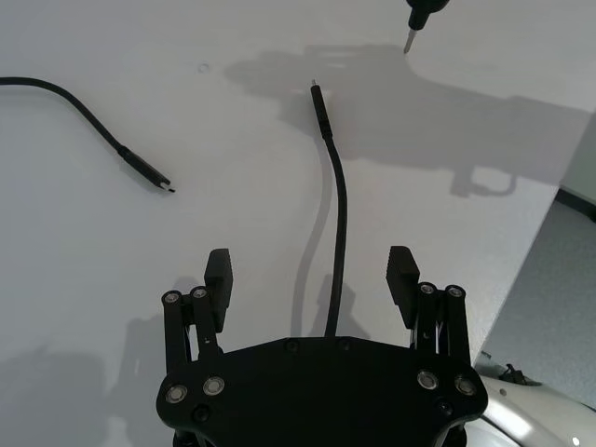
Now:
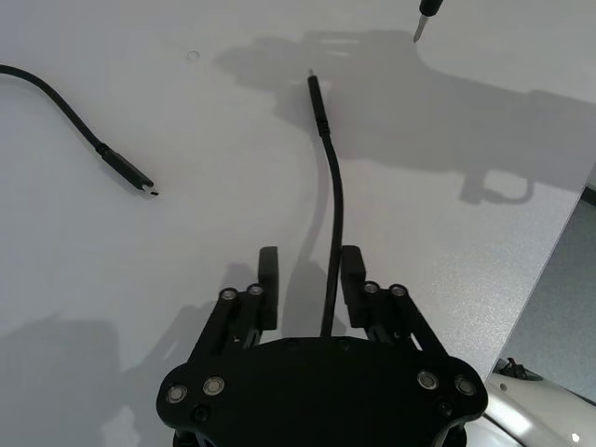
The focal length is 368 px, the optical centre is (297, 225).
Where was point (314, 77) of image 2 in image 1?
[316, 86]
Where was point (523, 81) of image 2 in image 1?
[506, 89]
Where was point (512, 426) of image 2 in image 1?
[512, 429]
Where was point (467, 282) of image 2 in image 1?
[459, 269]
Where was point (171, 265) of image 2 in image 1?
[188, 254]
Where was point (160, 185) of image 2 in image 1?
[176, 183]
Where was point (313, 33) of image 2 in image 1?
[312, 48]
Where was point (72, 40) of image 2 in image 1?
[94, 55]
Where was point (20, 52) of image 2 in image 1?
[48, 66]
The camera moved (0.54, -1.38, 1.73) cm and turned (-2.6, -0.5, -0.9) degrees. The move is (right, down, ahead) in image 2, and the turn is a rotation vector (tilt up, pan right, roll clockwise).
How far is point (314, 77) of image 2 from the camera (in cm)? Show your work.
Match in image 1: (316, 86)
Lens distortion: small
Corrected for the turn = (316, 86) rotated by (2.6, 0.5, 0.9) degrees = (322, 67)
Disparity in y = 67 - 77 = -10 px
Pixels from centre = 67 - 225 = -158 px
Depth = (focal length · move down - pixels from centre · move ahead) / disparity = (368 · (-1.38) - (-158) · 1.73) / (-10) = (-507.84 - (-273.34)) / (-10) = -234.5 / (-10) = 23.4 cm
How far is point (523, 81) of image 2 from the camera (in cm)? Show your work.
Match in image 1: (506, 89)
Lens distortion: small
Corrected for the turn = (506, 89) rotated by (2.6, 0.5, 0.9) degrees = (516, 72)
Disparity in y = 72 - 81 = -9 px, too small to triangulate
Estimated depth ≈ 27.1 cm
